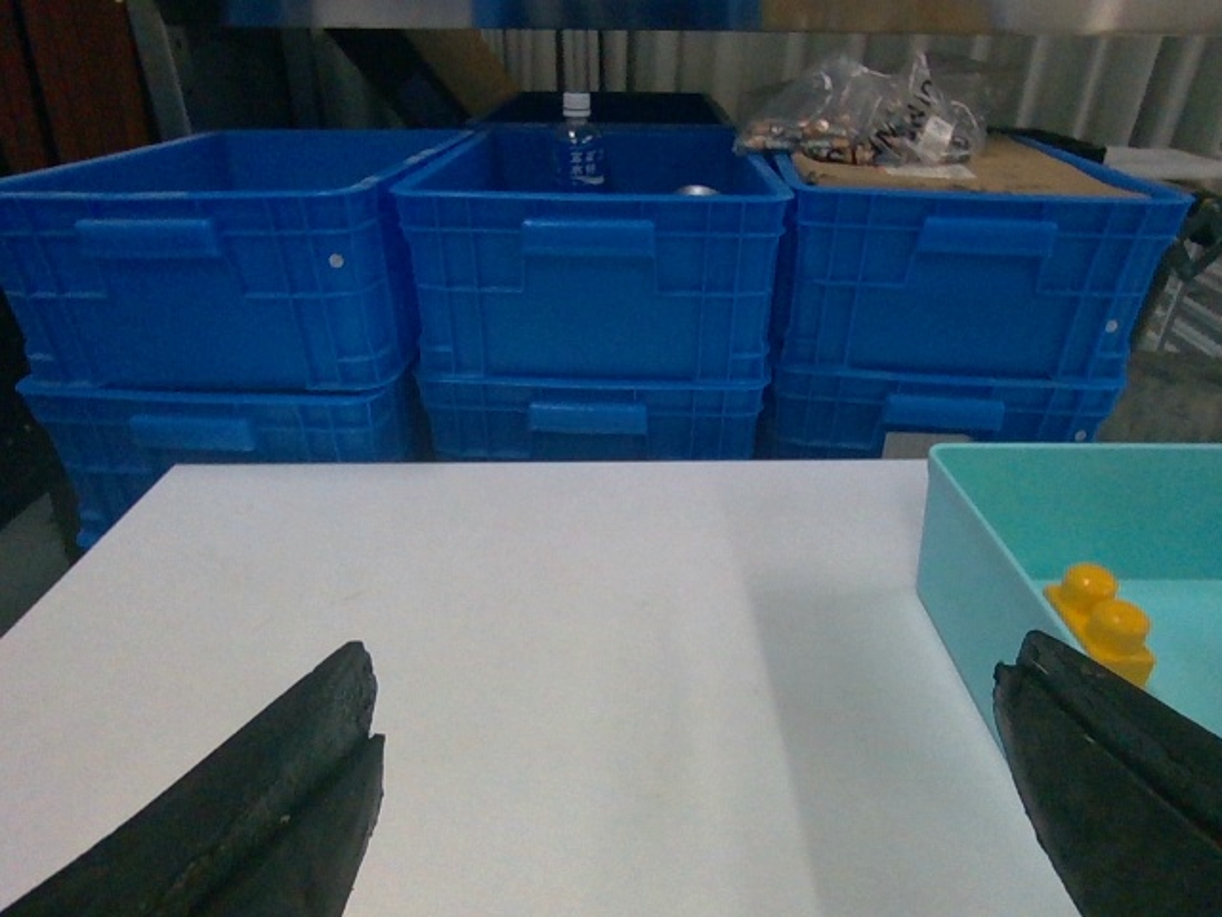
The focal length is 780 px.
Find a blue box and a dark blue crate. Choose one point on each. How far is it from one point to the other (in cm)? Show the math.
Blue box: pixel (634, 277), depth ≈ 62.5 cm
Dark blue crate: pixel (117, 438), depth ≈ 66.1 cm
Gap in the image plane ≈ 46.3 cm
Depth gap = 66.1 − 62.5 = 3.6 cm
Distance = √(gap in the image plane² + depth gap²) = √(46.3² + 3.6²) = 46.4 cm
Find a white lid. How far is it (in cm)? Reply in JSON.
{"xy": [575, 100], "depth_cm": 86.5}
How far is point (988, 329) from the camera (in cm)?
67.4
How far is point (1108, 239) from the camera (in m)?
0.627
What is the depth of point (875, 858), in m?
0.341
